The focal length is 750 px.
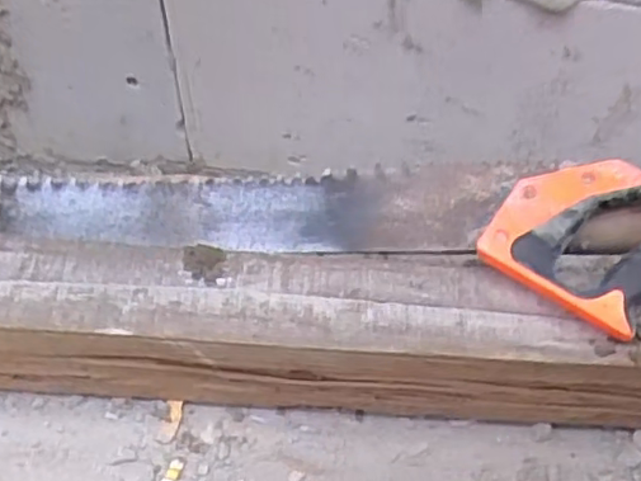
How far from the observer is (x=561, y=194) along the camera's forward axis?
0.526 metres

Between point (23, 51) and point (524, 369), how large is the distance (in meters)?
0.510

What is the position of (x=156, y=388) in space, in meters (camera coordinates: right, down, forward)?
(-0.127, 0.117, 0.592)

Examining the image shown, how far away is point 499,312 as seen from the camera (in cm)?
52.0

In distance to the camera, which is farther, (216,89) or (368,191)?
(216,89)

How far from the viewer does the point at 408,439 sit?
1.932 ft

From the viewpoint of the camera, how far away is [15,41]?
2.269 feet

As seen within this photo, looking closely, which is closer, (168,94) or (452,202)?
(452,202)

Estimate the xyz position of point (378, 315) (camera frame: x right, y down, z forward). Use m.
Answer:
(0.042, 0.053, 0.521)

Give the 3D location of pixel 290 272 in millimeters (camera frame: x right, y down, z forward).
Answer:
(-21, 24, 543)

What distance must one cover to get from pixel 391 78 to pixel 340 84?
0.045 meters

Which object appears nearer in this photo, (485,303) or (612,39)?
(485,303)

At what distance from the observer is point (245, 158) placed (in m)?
0.752

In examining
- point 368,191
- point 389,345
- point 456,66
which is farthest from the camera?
point 456,66

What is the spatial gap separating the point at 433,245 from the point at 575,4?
234 mm

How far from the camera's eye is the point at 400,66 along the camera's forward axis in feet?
2.176

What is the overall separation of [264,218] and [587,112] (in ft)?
1.019

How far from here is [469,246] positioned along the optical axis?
0.540 m

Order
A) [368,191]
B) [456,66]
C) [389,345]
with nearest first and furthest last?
[389,345]
[368,191]
[456,66]

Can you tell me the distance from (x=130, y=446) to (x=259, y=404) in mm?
104

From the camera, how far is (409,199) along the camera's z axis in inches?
21.99

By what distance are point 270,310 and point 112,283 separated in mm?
115

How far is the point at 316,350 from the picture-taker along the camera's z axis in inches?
20.25
